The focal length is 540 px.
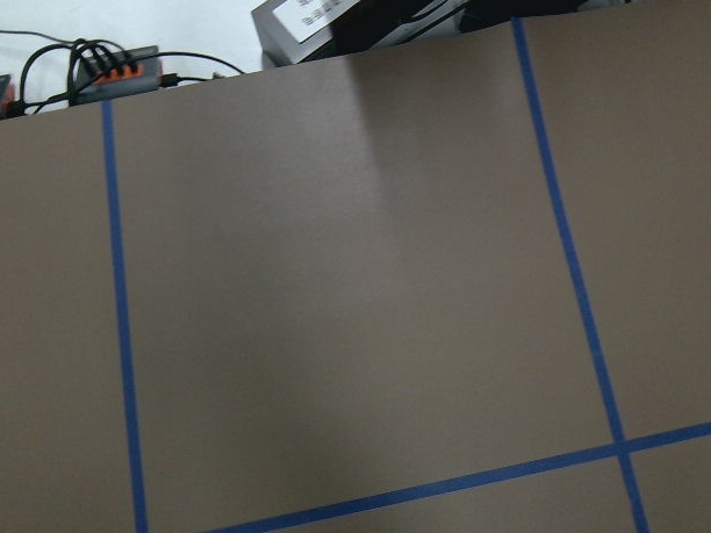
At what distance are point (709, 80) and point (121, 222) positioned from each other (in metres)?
0.563

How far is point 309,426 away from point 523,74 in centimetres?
37.7

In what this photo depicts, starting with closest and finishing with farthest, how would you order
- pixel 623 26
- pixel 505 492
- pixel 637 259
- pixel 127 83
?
1. pixel 505 492
2. pixel 637 259
3. pixel 623 26
4. pixel 127 83

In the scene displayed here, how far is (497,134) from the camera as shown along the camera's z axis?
0.495m

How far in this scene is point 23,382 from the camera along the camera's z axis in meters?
0.470

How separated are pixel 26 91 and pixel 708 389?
763 mm

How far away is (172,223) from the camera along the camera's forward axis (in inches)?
19.32

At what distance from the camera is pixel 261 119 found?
50.6 centimetres

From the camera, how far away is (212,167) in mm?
499

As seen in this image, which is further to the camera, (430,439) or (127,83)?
(127,83)

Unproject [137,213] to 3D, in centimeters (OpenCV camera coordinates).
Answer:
(-20.0, -4.9, 49.3)

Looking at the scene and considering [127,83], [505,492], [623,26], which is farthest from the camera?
[127,83]

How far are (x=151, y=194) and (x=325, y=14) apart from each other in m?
0.256

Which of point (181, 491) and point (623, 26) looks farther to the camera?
point (623, 26)

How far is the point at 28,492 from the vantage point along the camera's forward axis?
454 millimetres

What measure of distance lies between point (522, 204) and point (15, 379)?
18.65 inches

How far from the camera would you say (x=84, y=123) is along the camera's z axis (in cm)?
51.0

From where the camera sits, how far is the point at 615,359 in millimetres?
457

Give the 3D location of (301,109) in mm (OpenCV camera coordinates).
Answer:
(-51, -148, 506)

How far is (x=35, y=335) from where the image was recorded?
47.7 cm

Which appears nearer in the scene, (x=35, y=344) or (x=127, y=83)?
(x=35, y=344)

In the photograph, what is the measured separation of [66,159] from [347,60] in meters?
0.282

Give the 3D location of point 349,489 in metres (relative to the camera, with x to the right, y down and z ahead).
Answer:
(-0.005, 0.185, 0.446)
